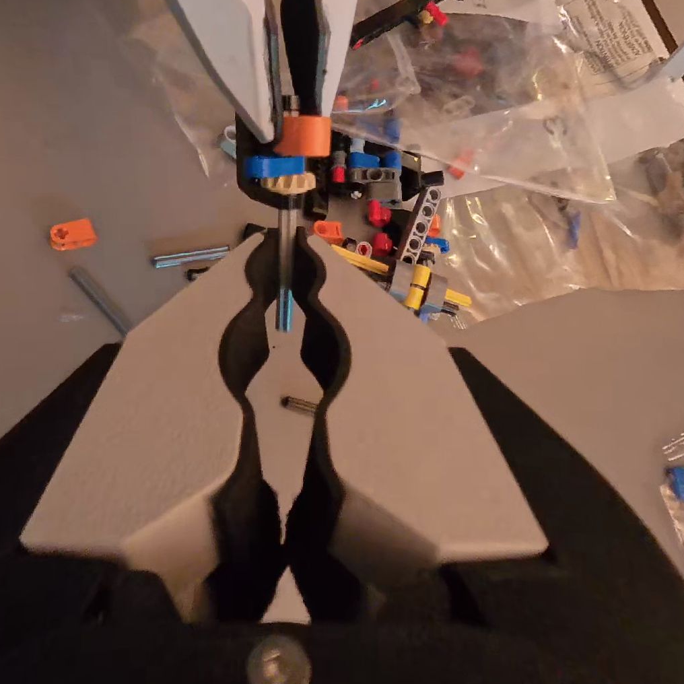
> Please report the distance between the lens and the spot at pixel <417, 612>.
Close to 61 mm.
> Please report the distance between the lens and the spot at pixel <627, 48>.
Close to 344 mm.
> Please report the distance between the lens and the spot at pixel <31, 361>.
Close to 176 mm.
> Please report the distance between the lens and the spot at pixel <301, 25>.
Close to 111 mm.
